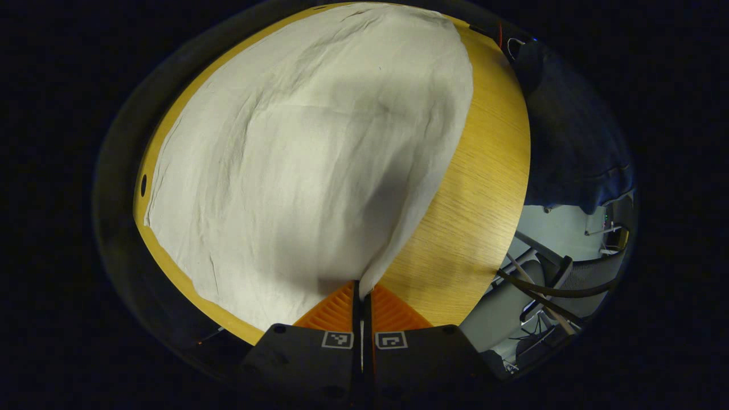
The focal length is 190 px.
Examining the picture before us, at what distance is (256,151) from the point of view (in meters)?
0.136

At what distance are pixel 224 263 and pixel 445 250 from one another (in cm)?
23.7

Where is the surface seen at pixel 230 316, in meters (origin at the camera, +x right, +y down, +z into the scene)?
(-0.206, 0.192, 0.175)

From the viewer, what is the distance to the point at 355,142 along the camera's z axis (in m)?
0.133

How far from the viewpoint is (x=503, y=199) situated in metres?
0.139

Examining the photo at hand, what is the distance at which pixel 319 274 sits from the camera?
0.147 m

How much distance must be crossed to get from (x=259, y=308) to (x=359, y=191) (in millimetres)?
192

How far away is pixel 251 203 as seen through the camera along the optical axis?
0.143 metres

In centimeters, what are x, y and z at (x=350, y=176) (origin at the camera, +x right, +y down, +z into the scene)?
(-1.0, -2.8, 13.5)

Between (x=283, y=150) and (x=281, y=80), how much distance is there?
0.316 feet

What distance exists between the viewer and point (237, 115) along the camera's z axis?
13.7 cm

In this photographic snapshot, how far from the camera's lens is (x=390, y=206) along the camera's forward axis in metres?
0.139

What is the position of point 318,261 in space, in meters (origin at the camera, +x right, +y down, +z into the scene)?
(-0.038, 0.051, 0.145)

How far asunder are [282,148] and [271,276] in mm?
136

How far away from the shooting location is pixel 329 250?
14.3 cm

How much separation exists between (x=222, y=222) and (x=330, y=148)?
0.144 meters

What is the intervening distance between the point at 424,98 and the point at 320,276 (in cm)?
19.7

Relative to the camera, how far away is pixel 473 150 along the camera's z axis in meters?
0.135
